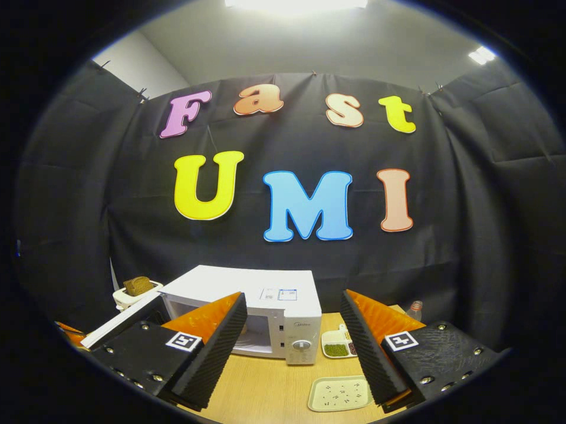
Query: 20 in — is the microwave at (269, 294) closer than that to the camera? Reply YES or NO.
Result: YES
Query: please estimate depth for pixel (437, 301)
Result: about 22.3 in
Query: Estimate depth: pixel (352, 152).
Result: about 26.5 in
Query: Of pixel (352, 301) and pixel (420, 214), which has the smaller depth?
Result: pixel (352, 301)
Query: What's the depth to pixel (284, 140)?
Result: about 26.8 in
